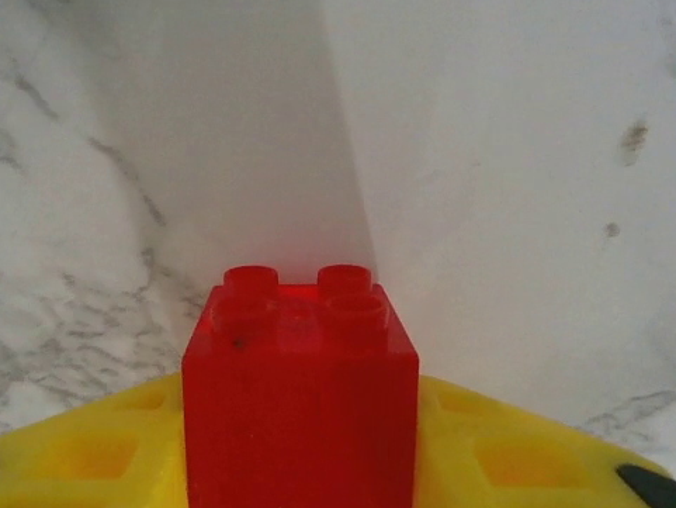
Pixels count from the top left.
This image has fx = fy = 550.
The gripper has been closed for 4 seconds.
1. Give the 3D distance separating the surface at x=153, y=411 and the surface at x=40, y=172.
0.048 metres
2. how far apart the surface at x=241, y=284 and the surface at x=92, y=147
0.037 metres
3. Depth to the spot at x=524, y=109, please.
0.099 metres
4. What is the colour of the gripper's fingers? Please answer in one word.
Yellow
5. Quick check: how far is the tall red brick at x=300, y=390 from the spot at x=524, y=109?
0.063 metres
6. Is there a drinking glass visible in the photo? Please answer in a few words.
No, there is not.
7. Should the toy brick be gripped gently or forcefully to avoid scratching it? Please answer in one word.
Gently
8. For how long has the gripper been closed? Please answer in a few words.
4 seconds
